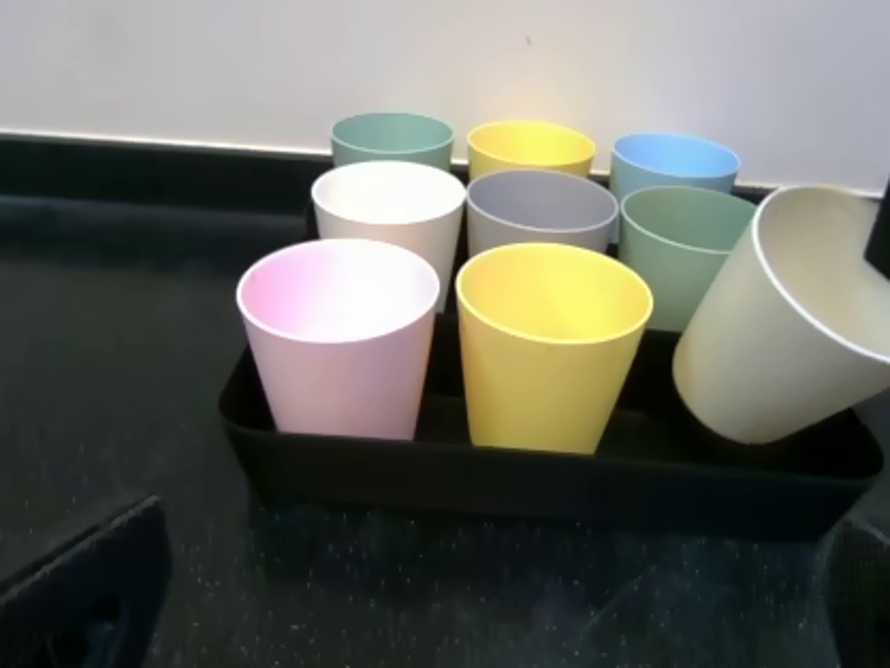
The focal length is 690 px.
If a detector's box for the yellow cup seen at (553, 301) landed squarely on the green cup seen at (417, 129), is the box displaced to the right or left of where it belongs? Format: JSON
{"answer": "left"}
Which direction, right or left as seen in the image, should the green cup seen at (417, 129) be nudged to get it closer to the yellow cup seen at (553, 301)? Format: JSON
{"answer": "right"}
